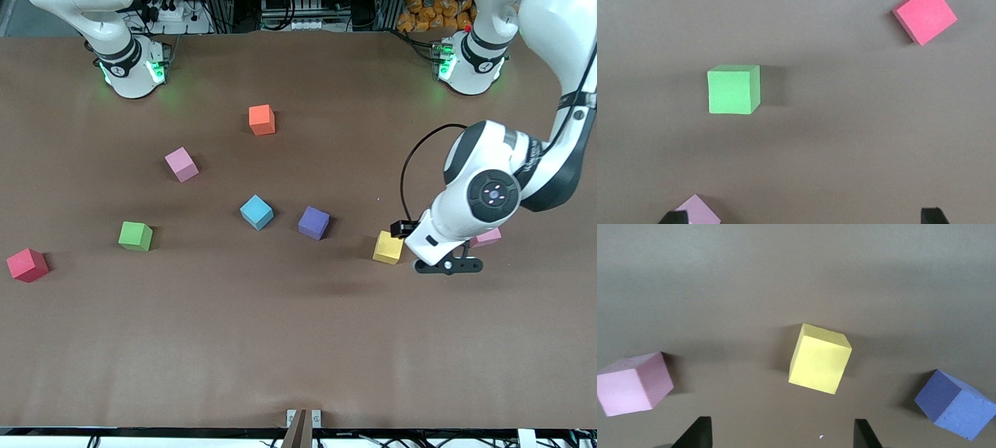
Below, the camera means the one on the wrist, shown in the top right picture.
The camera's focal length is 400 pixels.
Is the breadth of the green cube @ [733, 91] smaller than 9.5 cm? yes
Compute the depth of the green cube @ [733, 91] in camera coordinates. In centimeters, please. 54 cm
